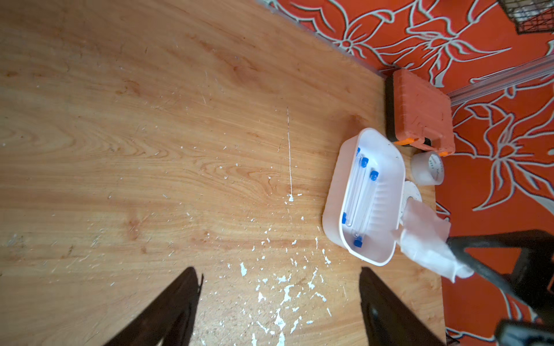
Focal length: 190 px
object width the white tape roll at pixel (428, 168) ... 0.096 m
